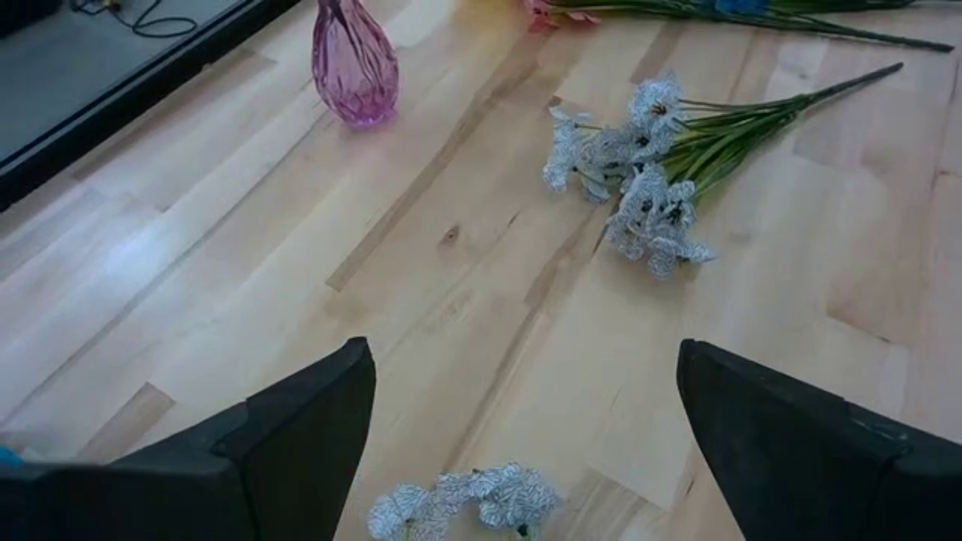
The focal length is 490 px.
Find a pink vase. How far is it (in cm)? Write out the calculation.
Location: (355, 60)
Edges: (313, 63), (397, 63)
Apparent size = 397 - 313 = 84 px
Physical size ~ 5.6 cm
Distance from the camera = focal length * physical size / apparent size = 490 * 5.6 / 84 = 32.7 cm
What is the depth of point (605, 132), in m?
0.313
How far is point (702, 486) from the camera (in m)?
0.227
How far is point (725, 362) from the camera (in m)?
0.091
